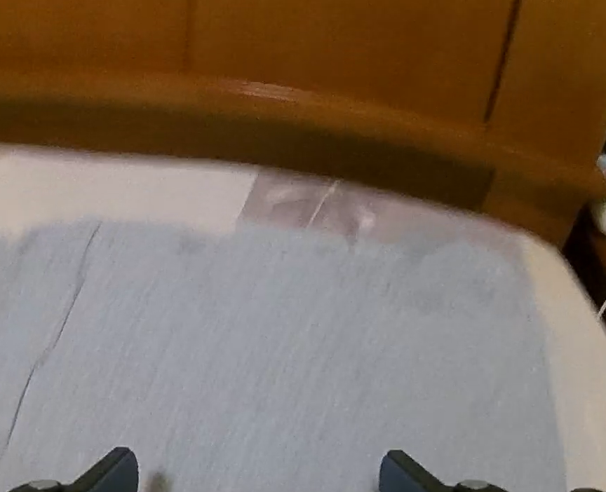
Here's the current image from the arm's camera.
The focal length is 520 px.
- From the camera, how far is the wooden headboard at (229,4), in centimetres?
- Roughly 40.3 cm.
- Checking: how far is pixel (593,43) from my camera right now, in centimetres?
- Looks like 37.8 cm.
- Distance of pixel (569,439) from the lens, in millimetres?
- Roughly 257 mm.
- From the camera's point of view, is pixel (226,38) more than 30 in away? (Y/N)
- N
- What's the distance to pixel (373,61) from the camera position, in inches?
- 16.4 in or so.
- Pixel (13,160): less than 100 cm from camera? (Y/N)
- Y
